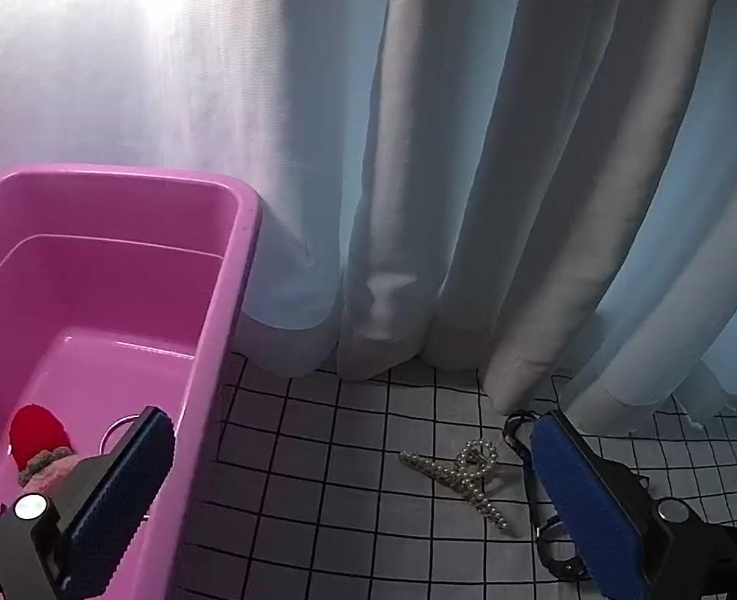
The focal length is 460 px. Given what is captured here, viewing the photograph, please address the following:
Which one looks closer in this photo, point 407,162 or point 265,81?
point 265,81

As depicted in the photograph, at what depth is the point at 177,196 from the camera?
321mm

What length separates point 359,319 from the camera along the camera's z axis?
39.1cm

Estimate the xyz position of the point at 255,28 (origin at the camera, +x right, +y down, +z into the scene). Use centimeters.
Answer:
(-6.2, -14.9, 21.8)

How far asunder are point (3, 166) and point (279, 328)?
28.6cm

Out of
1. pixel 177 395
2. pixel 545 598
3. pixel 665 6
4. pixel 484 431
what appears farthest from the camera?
pixel 484 431

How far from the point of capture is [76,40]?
262 millimetres

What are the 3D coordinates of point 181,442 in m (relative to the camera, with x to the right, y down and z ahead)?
(-0.079, 0.061, 0.178)

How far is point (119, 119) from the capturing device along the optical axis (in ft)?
1.067

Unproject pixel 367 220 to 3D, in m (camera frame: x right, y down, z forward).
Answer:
(-0.001, -0.055, 0.316)

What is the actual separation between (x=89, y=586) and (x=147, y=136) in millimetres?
365

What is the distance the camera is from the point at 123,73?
0.299 m

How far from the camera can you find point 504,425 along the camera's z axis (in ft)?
1.412

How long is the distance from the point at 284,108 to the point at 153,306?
0.777 ft

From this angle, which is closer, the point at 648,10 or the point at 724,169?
the point at 648,10

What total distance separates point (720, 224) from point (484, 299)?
0.696ft

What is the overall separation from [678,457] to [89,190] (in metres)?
0.657

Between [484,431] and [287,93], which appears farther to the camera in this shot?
[484,431]

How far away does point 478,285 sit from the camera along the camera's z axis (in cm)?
37.9

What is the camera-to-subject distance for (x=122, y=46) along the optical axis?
0.284 metres

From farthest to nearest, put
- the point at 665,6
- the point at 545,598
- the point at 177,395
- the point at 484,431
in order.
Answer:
the point at 484,431 → the point at 177,395 → the point at 545,598 → the point at 665,6

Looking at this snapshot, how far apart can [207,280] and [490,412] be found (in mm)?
296

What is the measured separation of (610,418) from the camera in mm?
407
